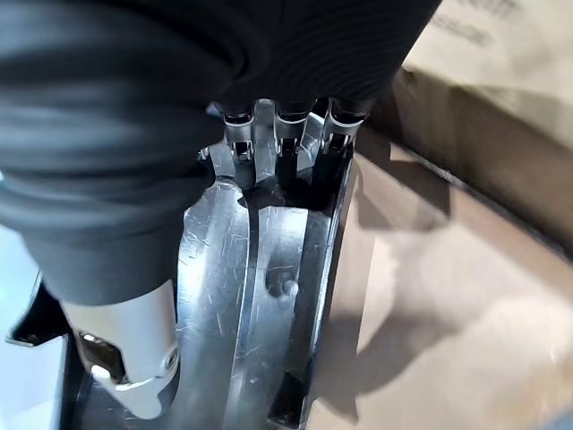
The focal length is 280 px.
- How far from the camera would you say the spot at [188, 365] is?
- 171 mm
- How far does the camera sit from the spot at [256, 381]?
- 163 mm
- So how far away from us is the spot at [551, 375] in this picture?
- 148 mm
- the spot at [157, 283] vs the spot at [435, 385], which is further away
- the spot at [435, 385]
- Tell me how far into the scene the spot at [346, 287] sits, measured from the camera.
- 181 mm
